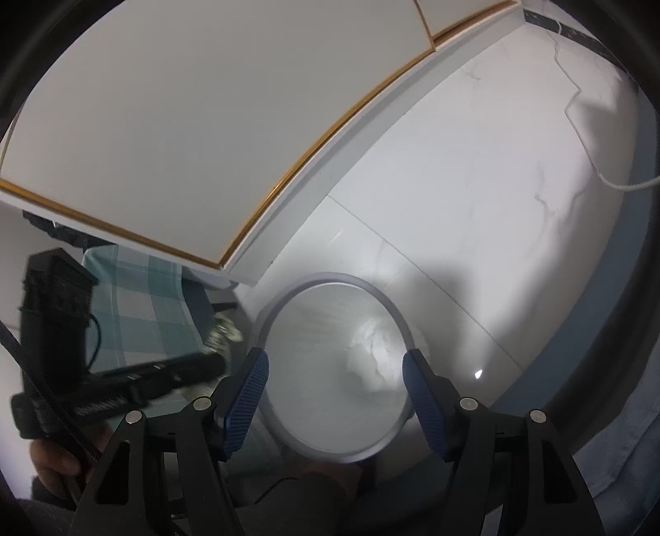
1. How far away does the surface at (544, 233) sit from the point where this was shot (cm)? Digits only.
34.9
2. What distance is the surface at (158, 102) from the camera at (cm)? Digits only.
22.9
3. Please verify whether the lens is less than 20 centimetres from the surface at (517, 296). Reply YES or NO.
NO.
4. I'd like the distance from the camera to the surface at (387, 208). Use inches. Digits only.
20.3
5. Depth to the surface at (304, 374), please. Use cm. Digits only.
35.3
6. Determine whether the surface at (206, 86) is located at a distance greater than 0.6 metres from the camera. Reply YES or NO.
NO.
